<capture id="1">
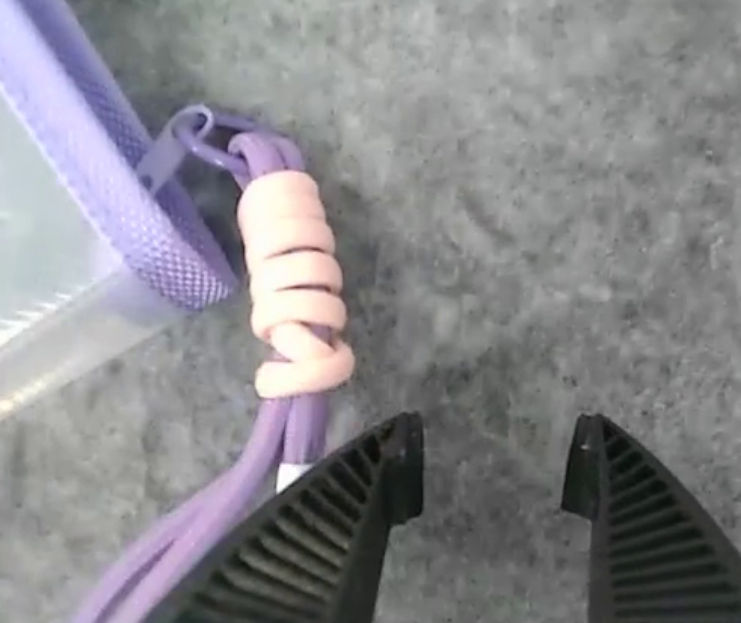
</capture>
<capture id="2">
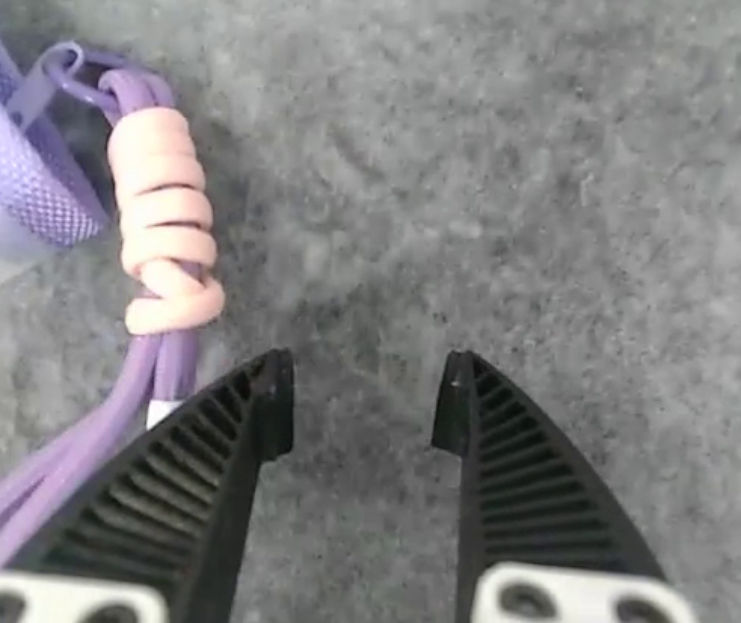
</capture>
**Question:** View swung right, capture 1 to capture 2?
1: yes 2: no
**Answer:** 1

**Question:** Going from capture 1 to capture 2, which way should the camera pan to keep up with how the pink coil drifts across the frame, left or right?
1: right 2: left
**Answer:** 2

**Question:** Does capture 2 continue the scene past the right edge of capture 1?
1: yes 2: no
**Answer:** 1

